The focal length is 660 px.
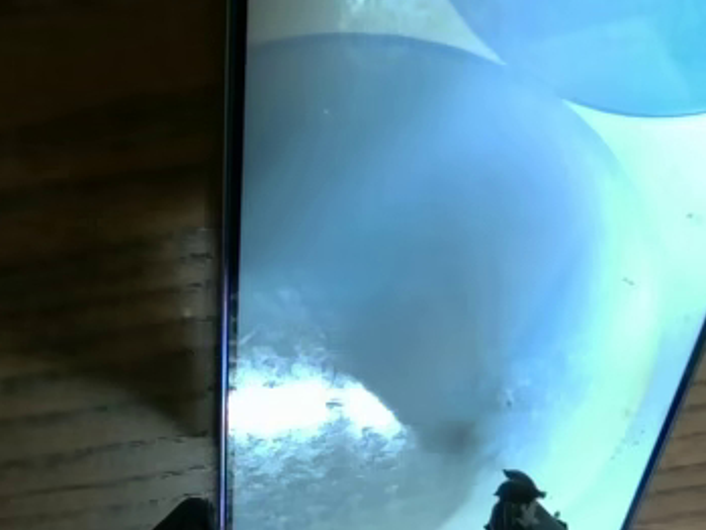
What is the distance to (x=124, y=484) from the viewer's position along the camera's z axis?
0.349 feet

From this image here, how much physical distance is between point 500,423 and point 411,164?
5.0 cm

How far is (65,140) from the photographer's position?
8.2cm

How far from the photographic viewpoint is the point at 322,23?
8.1 cm

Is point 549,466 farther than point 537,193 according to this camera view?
Yes

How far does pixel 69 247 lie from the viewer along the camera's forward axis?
3.46 inches

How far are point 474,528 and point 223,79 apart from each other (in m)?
0.065

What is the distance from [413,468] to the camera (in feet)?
0.369

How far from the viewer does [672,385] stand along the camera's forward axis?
0.117m

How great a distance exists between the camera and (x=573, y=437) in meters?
0.117

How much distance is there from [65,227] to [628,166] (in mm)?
79

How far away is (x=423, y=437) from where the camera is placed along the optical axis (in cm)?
11.0

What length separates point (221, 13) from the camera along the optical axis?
0.080 m

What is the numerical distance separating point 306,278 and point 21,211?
0.127ft

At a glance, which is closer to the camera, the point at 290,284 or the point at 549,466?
the point at 290,284

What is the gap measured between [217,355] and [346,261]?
2.5 centimetres

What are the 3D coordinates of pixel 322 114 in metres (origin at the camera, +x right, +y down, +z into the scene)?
(-0.004, -0.019, 0.085)

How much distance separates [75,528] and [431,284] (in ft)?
0.240

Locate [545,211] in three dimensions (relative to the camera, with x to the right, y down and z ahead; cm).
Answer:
(2.8, -0.8, 9.6)

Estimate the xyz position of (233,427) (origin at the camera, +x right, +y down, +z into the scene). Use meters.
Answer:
(-0.019, 0.026, 0.104)

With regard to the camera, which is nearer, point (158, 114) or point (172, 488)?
point (158, 114)
